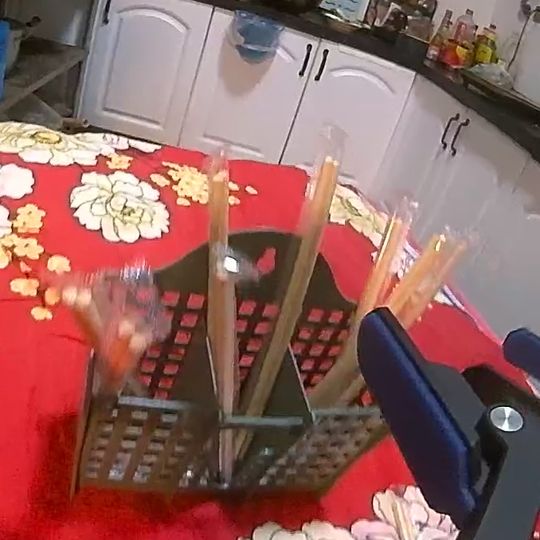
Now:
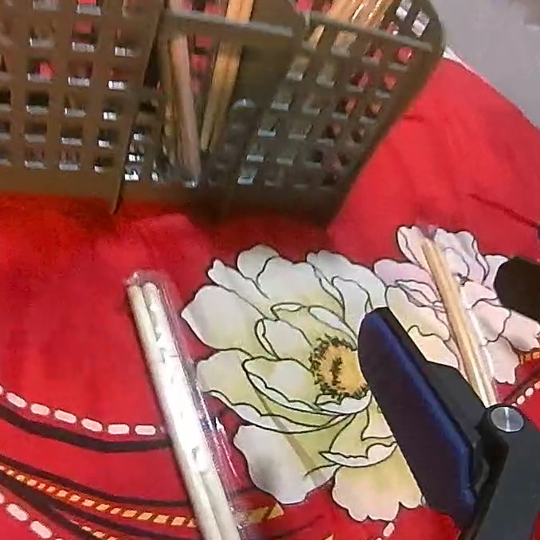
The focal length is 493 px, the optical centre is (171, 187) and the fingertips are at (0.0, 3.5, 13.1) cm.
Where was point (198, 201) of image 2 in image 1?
[228, 494]
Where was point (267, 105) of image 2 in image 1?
[281, 452]
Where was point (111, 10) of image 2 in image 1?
[183, 420]
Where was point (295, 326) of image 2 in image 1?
out of view
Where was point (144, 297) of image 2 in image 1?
out of view
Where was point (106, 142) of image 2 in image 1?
[168, 470]
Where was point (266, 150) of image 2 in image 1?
[278, 468]
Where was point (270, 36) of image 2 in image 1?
[286, 425]
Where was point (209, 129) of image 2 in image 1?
[239, 447]
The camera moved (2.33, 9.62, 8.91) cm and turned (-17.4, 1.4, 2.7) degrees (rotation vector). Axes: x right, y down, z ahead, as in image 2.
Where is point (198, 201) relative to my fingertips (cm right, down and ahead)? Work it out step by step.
Match in image 1: (228, 494)
Lens distortion: too large to triangulate
Depth: about 22.1 cm
Right of the camera = (x - centre x) * depth / focal length = (198 - 171) * 22.1 / 493 = 1.2 cm
Down from the camera = (y - centre y) * depth / focal length = (201 - 187) * 22.1 / 493 = 0.6 cm
Offset = (right, down, depth) - fingertips = (1.2, 0.6, 22.1) - (0.0, 3.5, 13.1) = (1.2, -2.9, 9.0) cm
If I closed now, would that point be between the fingertips? no
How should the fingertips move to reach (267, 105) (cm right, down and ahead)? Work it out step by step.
Match in image 1: (281, 452)
Lens distortion: too large to triangulate
Depth: about 18.3 cm
Right of the camera = (x - centre x) * depth / focal length = (267 - 171) * 18.3 / 493 = 3.6 cm
Down from the camera = (y - centre y) * depth / focal length = (105 - 187) * 18.3 / 493 = -3.0 cm
Offset = (right, down, depth) - fingertips = (3.6, -3.0, 18.3) - (0.0, 3.5, 13.1) = (3.6, -6.5, 5.2) cm
If I closed now, would that point be between the fingertips? no
